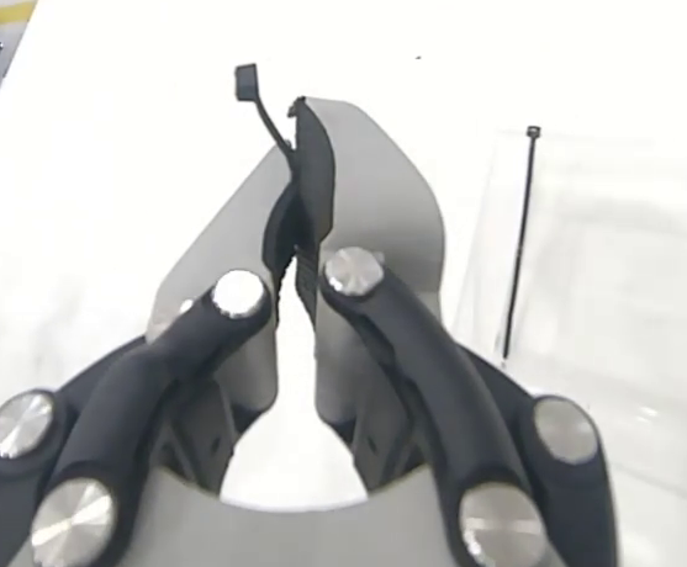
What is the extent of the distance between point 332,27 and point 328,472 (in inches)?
9.87

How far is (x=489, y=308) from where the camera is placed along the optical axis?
263 millimetres

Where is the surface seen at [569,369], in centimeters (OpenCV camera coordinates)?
(9.0, 2.9, 24.4)

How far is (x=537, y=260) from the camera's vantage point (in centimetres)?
25.3

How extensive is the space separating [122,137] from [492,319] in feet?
1.084

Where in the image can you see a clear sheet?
(621, 291)

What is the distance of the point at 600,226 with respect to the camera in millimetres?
240

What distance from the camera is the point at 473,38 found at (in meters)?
0.276

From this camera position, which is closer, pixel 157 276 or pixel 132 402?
pixel 132 402

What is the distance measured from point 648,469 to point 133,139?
385mm

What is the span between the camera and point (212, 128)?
378mm

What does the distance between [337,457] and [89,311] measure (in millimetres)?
236

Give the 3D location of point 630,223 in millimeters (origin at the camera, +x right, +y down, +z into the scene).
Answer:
(116, -28, 234)

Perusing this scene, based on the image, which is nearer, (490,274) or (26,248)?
(490,274)

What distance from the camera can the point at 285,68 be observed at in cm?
34.7

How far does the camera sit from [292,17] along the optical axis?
0.349m

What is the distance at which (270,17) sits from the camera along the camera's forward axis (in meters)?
0.360
